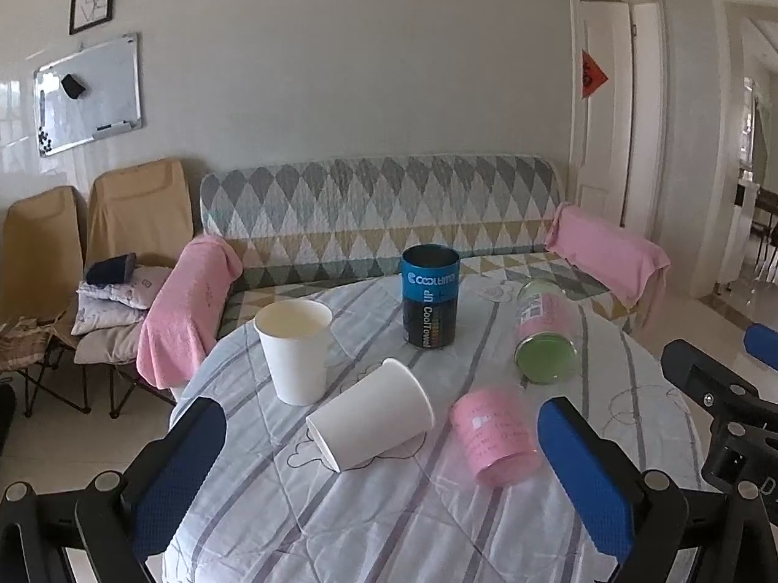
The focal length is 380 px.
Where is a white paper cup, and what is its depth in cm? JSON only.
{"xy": [382, 412], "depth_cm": 27.8}
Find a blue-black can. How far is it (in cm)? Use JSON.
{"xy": [436, 328], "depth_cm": 42.3}
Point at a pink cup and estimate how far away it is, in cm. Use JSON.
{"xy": [495, 434], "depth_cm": 25.3}
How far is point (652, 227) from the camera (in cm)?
220.4
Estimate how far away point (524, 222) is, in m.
1.59
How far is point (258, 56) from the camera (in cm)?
125.3
